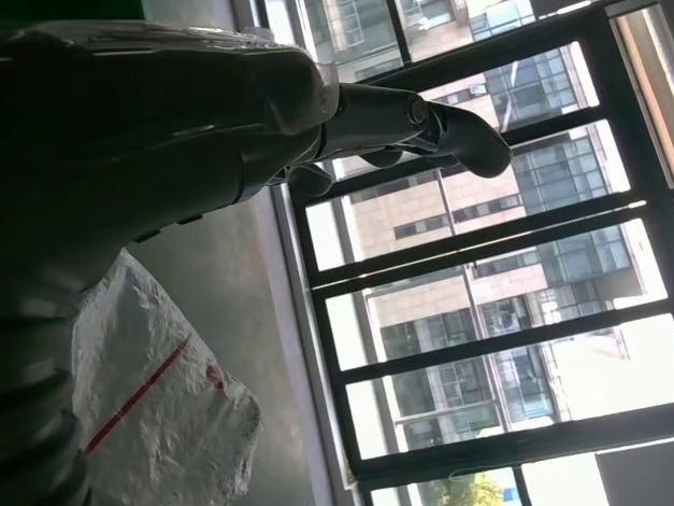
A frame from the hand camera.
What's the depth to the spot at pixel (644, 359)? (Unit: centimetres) 215.2 centimetres
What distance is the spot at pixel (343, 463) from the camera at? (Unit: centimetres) 268.1 centimetres
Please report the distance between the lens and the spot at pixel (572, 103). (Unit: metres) 2.319 metres
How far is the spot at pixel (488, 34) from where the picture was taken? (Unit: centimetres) 244.3 centimetres
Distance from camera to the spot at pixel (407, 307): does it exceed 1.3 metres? yes
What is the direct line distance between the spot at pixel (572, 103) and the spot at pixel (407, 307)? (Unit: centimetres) 139.0 centimetres
